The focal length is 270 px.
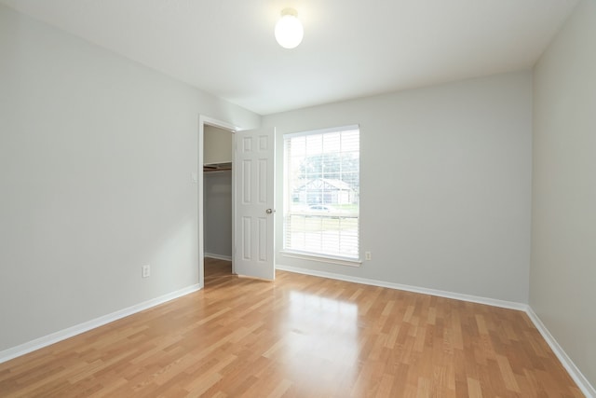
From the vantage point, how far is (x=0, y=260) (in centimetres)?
192

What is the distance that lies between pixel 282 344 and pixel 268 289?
132cm

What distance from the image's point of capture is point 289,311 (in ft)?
9.14

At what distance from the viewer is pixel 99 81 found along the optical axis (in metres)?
2.47

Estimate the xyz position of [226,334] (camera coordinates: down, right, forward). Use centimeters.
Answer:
(116, -61, 231)

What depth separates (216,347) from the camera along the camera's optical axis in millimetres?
2111

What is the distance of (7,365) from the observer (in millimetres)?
1865

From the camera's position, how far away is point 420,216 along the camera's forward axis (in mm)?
3355

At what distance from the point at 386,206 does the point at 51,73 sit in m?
3.65

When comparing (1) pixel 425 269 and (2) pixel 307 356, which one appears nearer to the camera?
(2) pixel 307 356

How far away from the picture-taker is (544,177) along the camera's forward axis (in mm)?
2439

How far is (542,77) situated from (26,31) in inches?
173

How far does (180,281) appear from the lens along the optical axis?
127 inches

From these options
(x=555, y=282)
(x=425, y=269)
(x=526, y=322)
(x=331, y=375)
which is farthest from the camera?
(x=425, y=269)

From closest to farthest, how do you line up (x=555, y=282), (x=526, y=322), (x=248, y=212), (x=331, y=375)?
1. (x=331, y=375)
2. (x=555, y=282)
3. (x=526, y=322)
4. (x=248, y=212)

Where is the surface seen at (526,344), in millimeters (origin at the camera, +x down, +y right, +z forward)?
(1177, 1853, 2174)

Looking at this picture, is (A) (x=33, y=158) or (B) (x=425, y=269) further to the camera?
(B) (x=425, y=269)

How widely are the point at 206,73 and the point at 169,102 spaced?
54 cm

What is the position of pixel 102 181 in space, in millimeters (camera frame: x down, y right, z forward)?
(-165, -1814, 2494)

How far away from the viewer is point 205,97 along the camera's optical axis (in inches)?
139

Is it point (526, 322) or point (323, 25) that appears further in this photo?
point (526, 322)

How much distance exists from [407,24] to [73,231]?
3.27m

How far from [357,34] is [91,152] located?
8.40 ft
